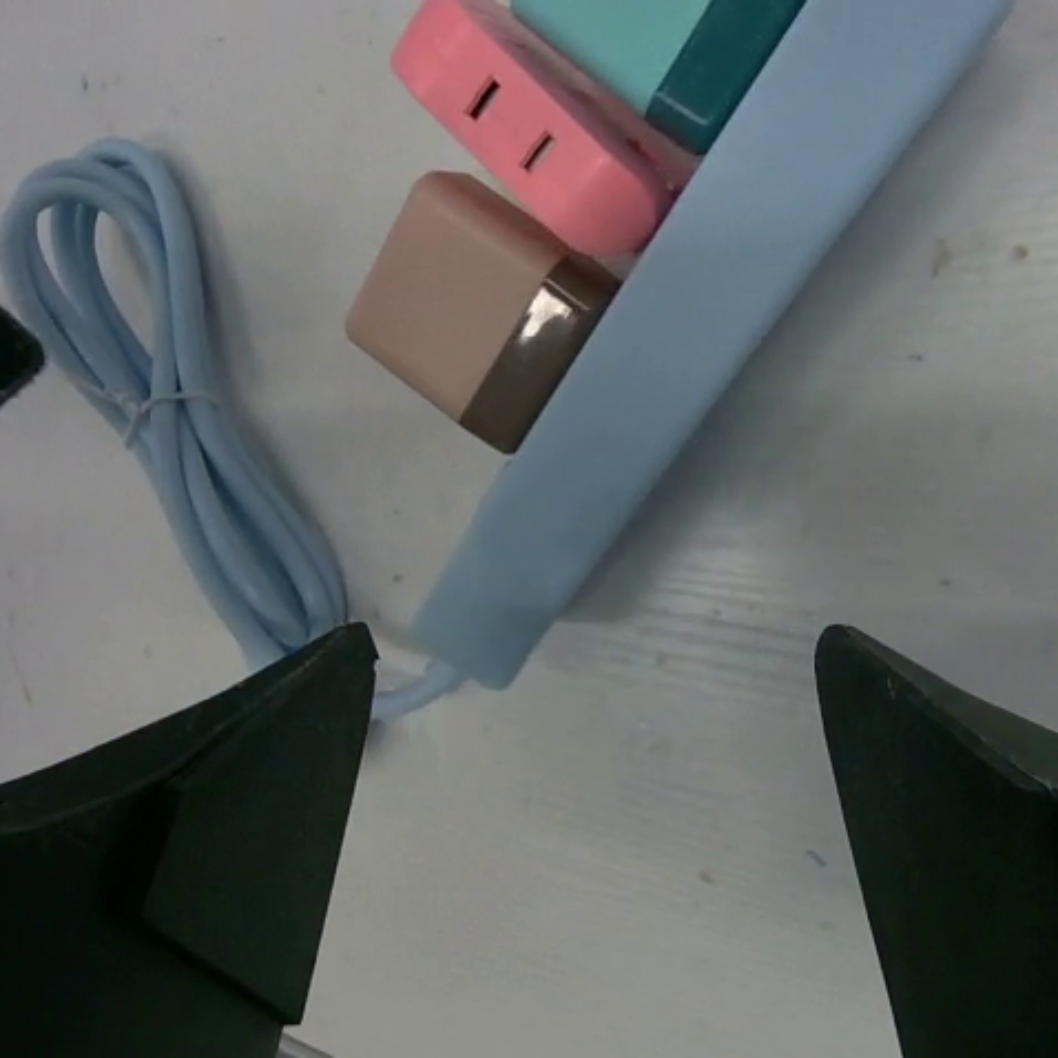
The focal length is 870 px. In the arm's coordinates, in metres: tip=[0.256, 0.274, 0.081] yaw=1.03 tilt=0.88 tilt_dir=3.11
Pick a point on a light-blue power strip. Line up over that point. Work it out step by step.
Light-blue power strip: at (862, 71)
Where the gripper would land: (743, 584)
Gap right in the image ~ 0.037 m
Gap up in the image ~ 0.094 m
Image right, in the arm's axes = (cos(yaw), sin(yaw)) = (cos(1.03), sin(1.03)) = (0.515, 0.857)
Image up, in the arm's axes = (-sin(yaw), cos(yaw)) = (-0.857, 0.515)
Move = gap right * image right + gap up * image up = 0.037 * (0.515, 0.857) + 0.094 * (-0.857, 0.515) = (-0.062, 0.080) m
Goal = tip + move = (0.256, 0.274) + (-0.062, 0.080) = (0.194, 0.354) m
Distance to move = sqrt((-0.062)**2 + 0.080**2) = 0.101 m
Lined up before the move (within 0.02 m)? 0.101 >= 0.02, so no
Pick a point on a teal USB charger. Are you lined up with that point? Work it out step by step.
Teal USB charger: at (685, 60)
Where the gripper would land: (743, 584)
Gap right in the image ~ 0.009 m, ignoring height (the point only appears left of the landing spot because of the viewpoint)
Gap up in the image ~ 0.098 m
Image right, in the arm's axes = (cos(yaw), sin(yaw)) = (cos(1.03), sin(1.03)) = (0.515, 0.857)
Image up, in the arm's axes = (-sin(yaw), cos(yaw)) = (-0.857, 0.515)
Move = gap right * image right + gap up * image up = 0.009 * (0.515, 0.857) + 0.098 * (-0.857, 0.515) = (-0.079, 0.058) m
Goal = tip + move = (0.256, 0.274) + (-0.079, 0.058) = (0.177, 0.332) m
Distance to move = sqrt((-0.079)**2 + 0.058**2) = 0.098 m
Lined up (within 0.02 m)? 0.098 >= 0.02, so no
